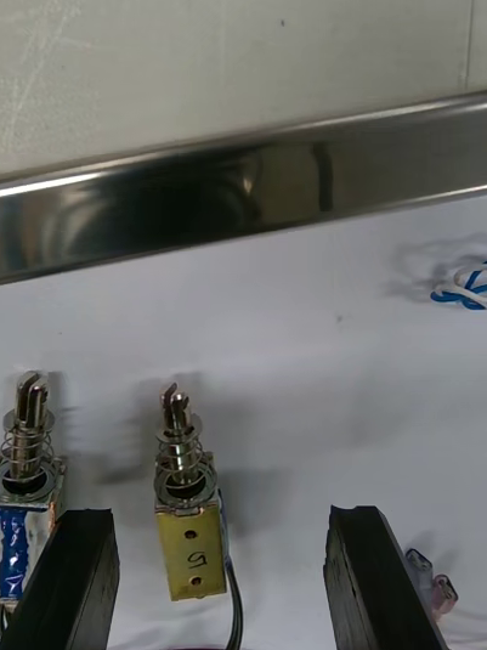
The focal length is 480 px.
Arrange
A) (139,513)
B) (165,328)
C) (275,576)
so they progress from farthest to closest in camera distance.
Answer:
(275,576)
(139,513)
(165,328)

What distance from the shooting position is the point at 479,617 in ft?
0.538

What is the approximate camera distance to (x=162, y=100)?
0.250 ft

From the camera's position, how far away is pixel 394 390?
11.2cm

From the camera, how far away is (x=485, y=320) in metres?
0.106

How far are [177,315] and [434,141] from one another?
0.186 ft

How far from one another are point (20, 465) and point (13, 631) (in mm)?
28

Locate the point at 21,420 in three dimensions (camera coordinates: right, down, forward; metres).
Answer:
(-0.044, 0.019, 0.093)

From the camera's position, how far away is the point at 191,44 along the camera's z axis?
0.240 feet

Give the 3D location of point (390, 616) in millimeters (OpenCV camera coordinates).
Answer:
(25, 49, 84)

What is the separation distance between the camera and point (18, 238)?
3.20 inches

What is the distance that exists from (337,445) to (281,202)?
0.062 m

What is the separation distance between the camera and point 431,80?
81mm

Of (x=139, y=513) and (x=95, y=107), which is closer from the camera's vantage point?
(x=95, y=107)

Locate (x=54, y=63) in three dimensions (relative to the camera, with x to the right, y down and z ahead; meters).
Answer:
(-0.030, -0.041, 0.071)

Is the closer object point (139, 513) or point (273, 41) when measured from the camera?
point (273, 41)

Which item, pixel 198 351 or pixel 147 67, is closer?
pixel 147 67

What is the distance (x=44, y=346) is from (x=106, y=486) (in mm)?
39

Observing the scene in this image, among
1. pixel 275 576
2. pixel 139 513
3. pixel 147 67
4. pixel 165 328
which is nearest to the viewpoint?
pixel 147 67

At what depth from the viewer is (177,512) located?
0.327 feet

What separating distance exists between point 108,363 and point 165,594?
77 millimetres

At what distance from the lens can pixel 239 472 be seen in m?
0.116
